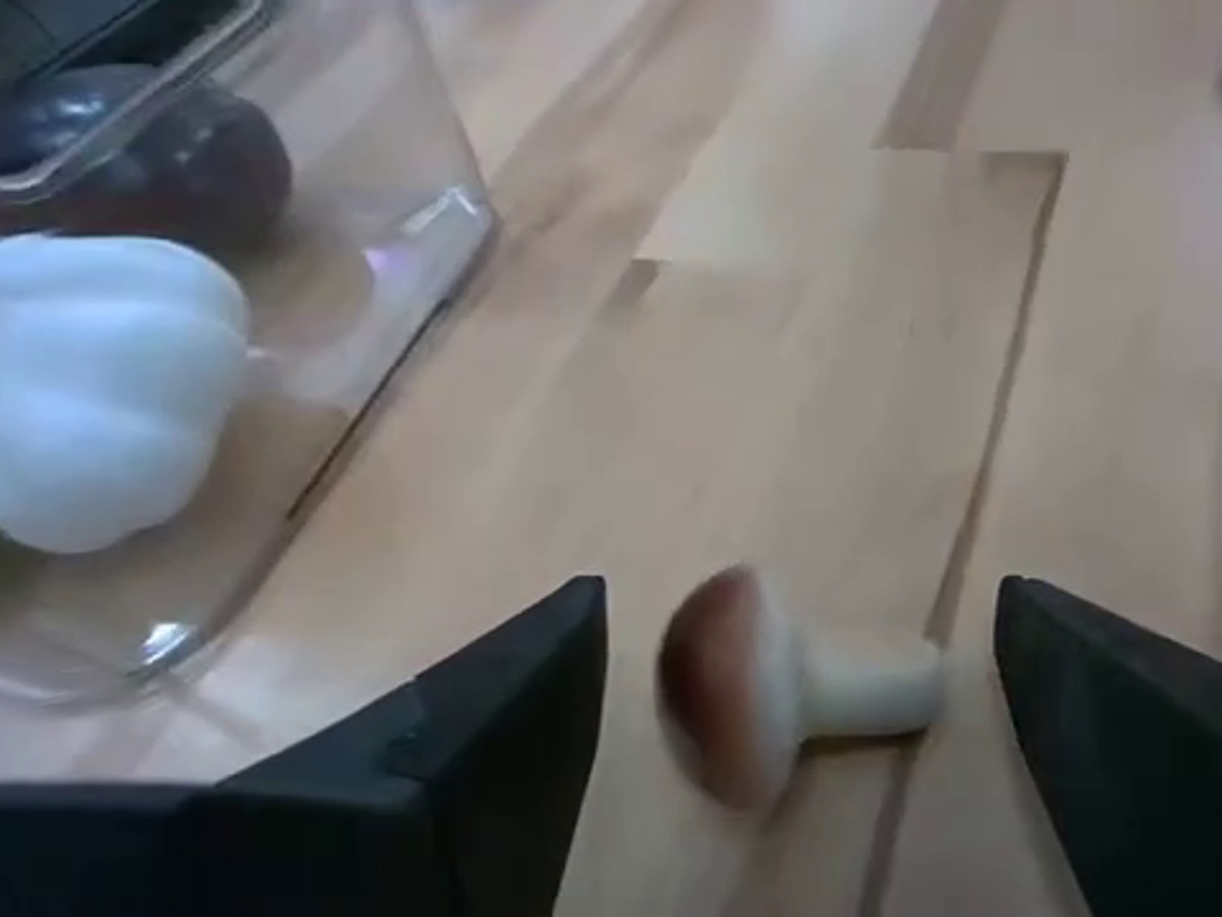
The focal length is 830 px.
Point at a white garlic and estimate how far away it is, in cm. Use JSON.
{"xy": [62, 383], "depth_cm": 14.3}
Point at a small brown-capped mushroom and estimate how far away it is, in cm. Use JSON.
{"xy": [785, 701], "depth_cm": 9.3}
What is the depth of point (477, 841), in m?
0.066
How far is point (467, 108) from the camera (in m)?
0.255
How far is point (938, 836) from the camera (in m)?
0.101
